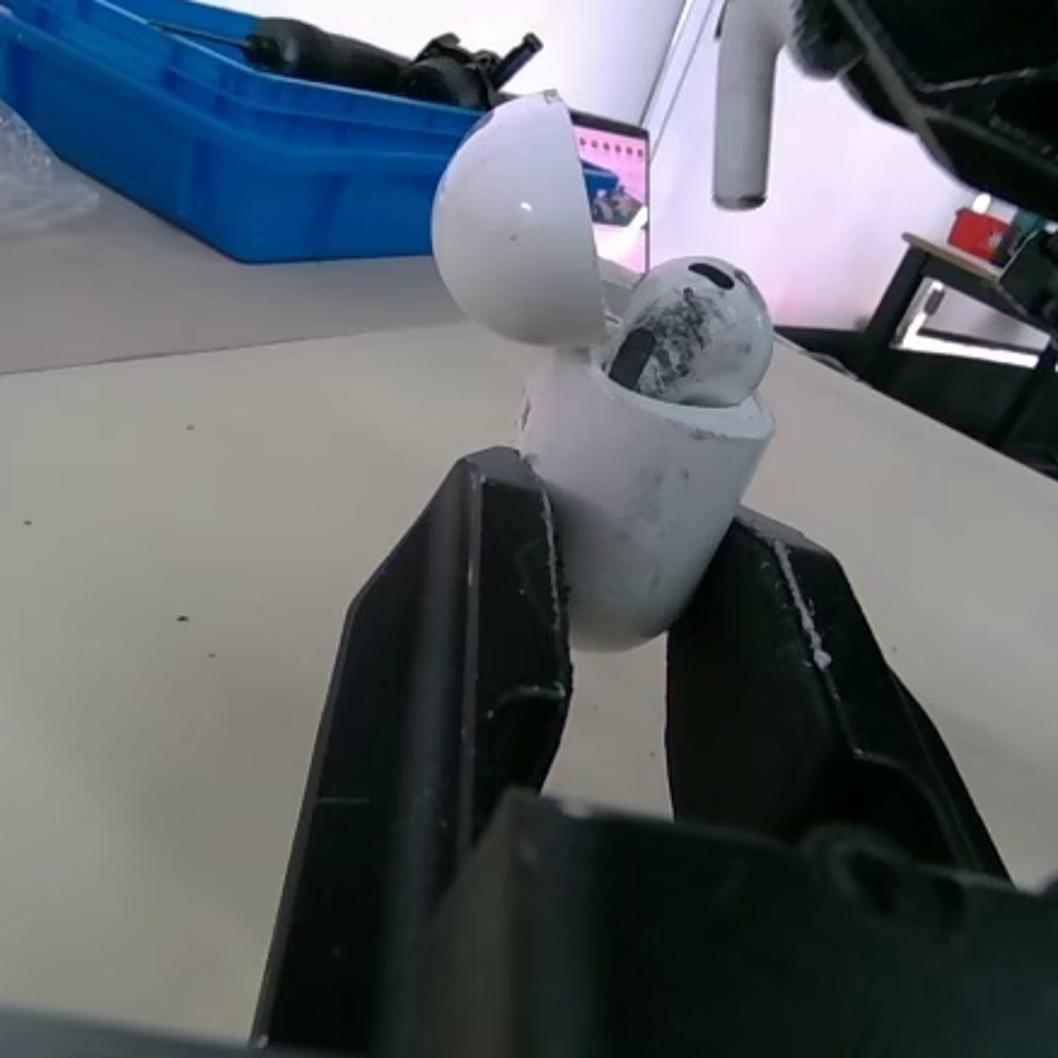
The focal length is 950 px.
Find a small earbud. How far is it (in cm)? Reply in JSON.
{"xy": [694, 344], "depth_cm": 7.8}
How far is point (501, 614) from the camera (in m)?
0.065
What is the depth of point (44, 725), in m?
0.181
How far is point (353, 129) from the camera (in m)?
0.446
